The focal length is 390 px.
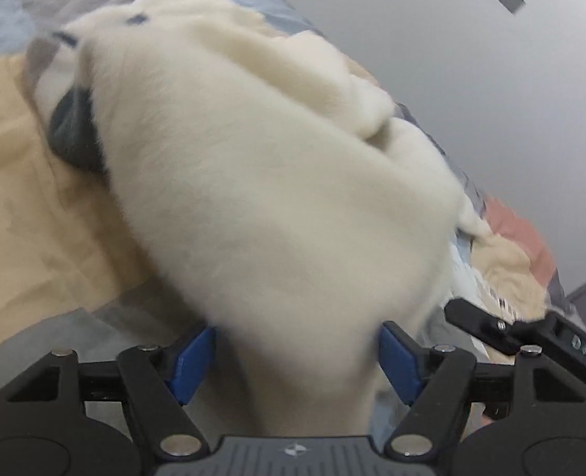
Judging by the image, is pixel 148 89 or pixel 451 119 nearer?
pixel 148 89

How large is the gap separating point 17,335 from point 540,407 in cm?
18.5

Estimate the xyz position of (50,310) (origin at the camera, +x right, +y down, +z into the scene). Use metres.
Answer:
(-0.113, 0.034, 0.157)

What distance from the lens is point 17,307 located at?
145mm

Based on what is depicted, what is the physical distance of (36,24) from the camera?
0.917 feet

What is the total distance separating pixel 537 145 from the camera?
1.555 meters

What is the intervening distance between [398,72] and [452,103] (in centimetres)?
29.0

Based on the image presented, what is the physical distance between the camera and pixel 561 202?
5.271 feet

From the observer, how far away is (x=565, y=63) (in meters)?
1.332

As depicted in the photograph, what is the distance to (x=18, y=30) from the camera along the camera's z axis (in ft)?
0.855

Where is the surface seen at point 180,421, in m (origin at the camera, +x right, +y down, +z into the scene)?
(-0.021, 0.034, 0.066)

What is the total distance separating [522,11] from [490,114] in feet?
1.737

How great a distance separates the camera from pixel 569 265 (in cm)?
170.7

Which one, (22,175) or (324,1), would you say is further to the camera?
(324,1)

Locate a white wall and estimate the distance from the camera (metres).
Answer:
(533, 66), 1.411 metres

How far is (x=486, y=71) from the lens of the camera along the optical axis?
1.518m

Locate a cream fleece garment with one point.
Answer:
[257, 160]

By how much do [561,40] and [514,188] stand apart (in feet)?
2.519

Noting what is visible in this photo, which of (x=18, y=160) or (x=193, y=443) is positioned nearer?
(x=193, y=443)
